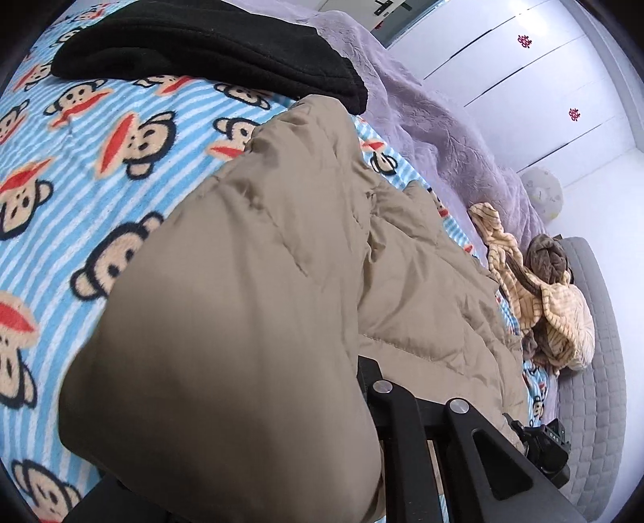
Prompt: I want to know how far the spot at pixel (420, 155) is from the lilac bedspread at (443, 133). I need it in m.
Response: Straight line: 0.104 meters.

Prompt: Nearer to camera: the spot at pixel (432, 383), or the spot at pixel (413, 80)?
Response: The nearer one is the spot at pixel (432, 383).

Prompt: distance from the spot at pixel (413, 80) to the spot at pixel (406, 307)? I need it in m.
Response: Roughly 0.674 meters.

